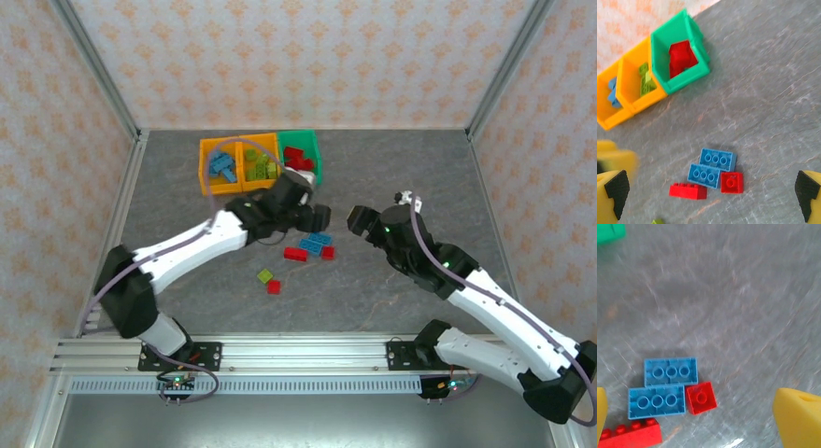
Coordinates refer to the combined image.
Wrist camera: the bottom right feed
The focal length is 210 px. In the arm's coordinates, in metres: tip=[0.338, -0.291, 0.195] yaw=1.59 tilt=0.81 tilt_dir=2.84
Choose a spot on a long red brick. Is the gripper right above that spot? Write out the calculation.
Long red brick: at (631, 433)
Spot straight below the gripper: (647, 391)
Error right in the picture ≈ -0.016 m
Error up in the picture ≈ -0.041 m
Picture right, in the arm's axes = (cos(yaw), sin(yaw)) = (cos(1.59), sin(1.59)) = (-0.019, 1.000)
Picture up, in the arm's axes = (-sin(yaw), cos(yaw)) = (-1.000, -0.019)
Move = error right · picture right + error up · picture up = -0.016 · (-0.019, 1.000) + (-0.041) · (-1.000, -0.019) = (0.041, -0.015) m
Target = tip + move = (0.338, -0.291) + (0.041, -0.015) = (0.379, -0.306) m
Length of the move = √(0.041² + (-0.015)²) = 0.044 m
Lined up (within 0.02 m)? 0.044 ≥ 0.02, so no
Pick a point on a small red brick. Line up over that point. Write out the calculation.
Small red brick: at (701, 398)
Spot straight below the gripper: (647, 391)
Error right in the picture ≈ 0.065 m
Error up in the picture ≈ -0.008 m
Picture right, in the arm's axes = (cos(yaw), sin(yaw)) = (cos(1.59), sin(1.59)) = (-0.019, 1.000)
Picture up, in the arm's axes = (-sin(yaw), cos(yaw)) = (-1.000, -0.019)
Move = error right · picture right + error up · picture up = 0.065 · (-0.019, 1.000) + (-0.008) · (-1.000, -0.019) = (0.007, 0.065) m
Target = tip + move = (0.338, -0.291) + (0.007, 0.065) = (0.345, -0.226) m
Length of the move = √(0.007² + 0.065²) = 0.065 m
Lined up before the move (within 0.02 m)? 0.065 ≥ 0.02, so no
